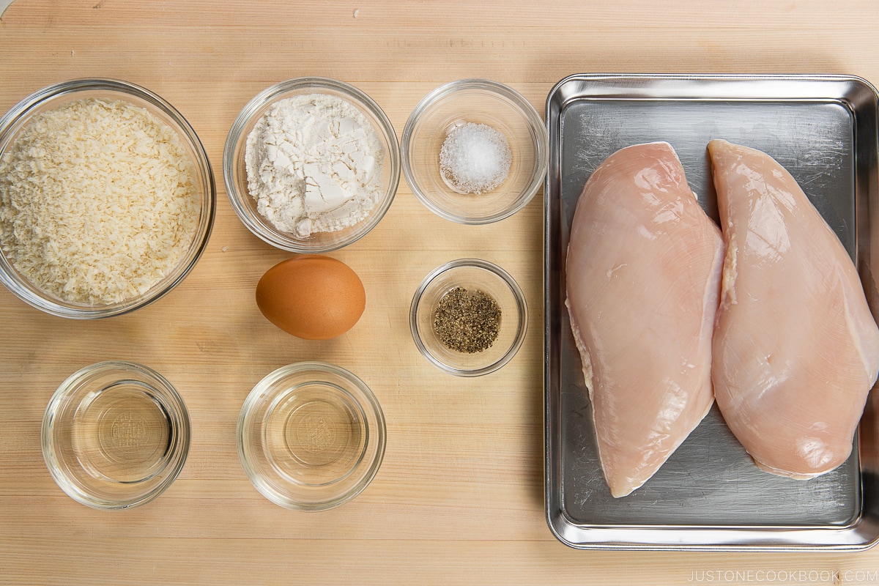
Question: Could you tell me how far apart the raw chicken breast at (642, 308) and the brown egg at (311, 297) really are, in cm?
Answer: 16.8 cm

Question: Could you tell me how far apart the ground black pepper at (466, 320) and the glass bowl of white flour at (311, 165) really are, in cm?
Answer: 11.8 cm

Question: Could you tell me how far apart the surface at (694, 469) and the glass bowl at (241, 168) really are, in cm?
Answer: 30.3 cm

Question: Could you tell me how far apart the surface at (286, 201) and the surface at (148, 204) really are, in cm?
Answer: 6.6 cm

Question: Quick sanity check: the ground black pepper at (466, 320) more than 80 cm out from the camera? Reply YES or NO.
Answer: NO

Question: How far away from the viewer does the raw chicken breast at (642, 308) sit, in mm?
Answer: 325 mm

